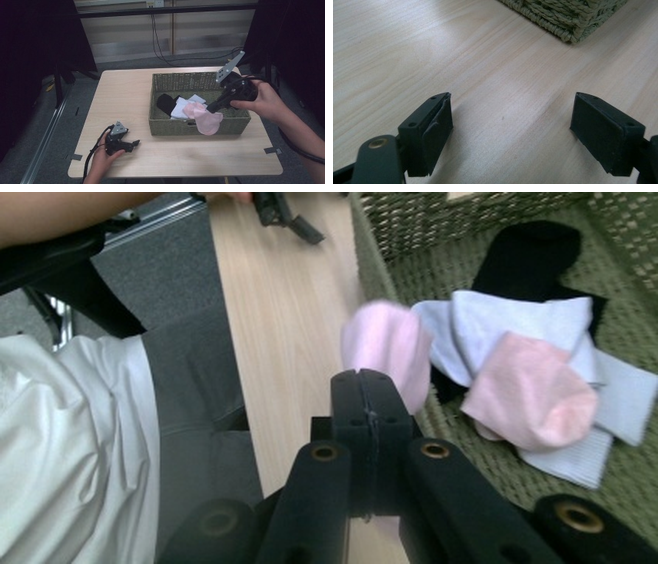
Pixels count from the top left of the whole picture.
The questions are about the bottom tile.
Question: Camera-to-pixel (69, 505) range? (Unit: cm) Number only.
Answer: 34.2

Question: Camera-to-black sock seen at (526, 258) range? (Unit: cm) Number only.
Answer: 33.9

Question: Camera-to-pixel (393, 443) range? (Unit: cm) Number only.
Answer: 8.1

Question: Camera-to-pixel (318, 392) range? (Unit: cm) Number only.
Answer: 35.7

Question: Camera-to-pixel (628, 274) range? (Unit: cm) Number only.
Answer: 33.0

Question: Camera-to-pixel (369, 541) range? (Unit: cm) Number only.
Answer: 31.0

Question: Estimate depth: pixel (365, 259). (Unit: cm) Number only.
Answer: 30.4

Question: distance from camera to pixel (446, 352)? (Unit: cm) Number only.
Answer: 31.9

